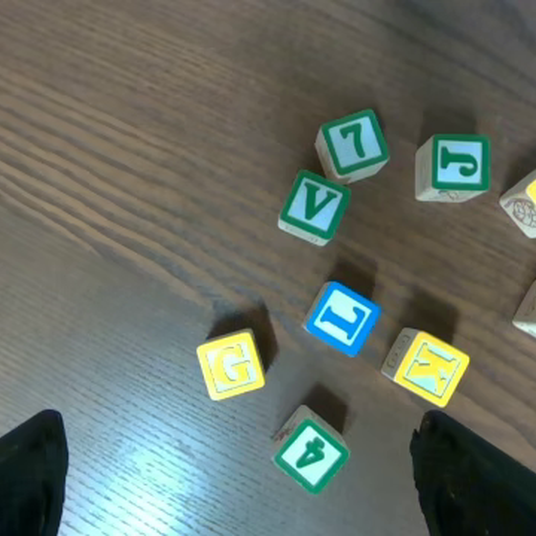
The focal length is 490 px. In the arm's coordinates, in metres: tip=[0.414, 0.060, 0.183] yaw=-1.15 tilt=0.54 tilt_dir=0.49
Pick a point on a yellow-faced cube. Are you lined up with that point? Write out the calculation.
Yellow-faced cube: pixel (230, 364)
Spot straight below the gripper: (244, 358)
Error right in the picture ≈ -0.008 m
Error up in the picture ≈ -0.003 m
Picture right, in the arm's axes = (cos(yaw), sin(yaw)) = (cos(-1.15), sin(-1.15)) = (0.408, -0.913)
Picture up, in the arm's axes = (-sin(yaw), cos(yaw)) = (0.913, 0.408)
Move = error right × picture right + error up × picture up = -0.008 × (0.408, -0.913) + (-0.003) × (0.913, 0.408) = (-0.006, 0.006) m
New position = tip + move = (0.414, 0.060) + (-0.006, 0.006) = (0.408, 0.066) m
Distance to move = √((-0.006)² + 0.006²) = 0.008 m
Lined up (within 0.02 m)? 0.008 < 0.02, so yes
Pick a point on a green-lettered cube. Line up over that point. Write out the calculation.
Green-lettered cube: pixel (316, 203)
Spot straight below the gripper: (244, 358)
Error right in the picture ≈ 0.037 m
Error up in the picture ≈ 0.082 m
Picture right, in the arm's axes = (cos(yaw), sin(yaw)) = (cos(-1.15), sin(-1.15)) = (0.408, -0.913)
Picture up, in the arm's axes = (-sin(yaw), cos(yaw)) = (0.913, 0.408)
Move = error right × picture right + error up × picture up = 0.037 × (0.408, -0.913) + 0.082 × (0.913, 0.408) = (0.090, 0.000) m
New position = tip + move = (0.414, 0.060) + (0.090, 0.000) = (0.504, 0.060) m
Distance to move = √(0.090² + 0.000²) = 0.090 m
Lined up before moving (within 0.02 m)? 0.090 ≥ 0.02, so no
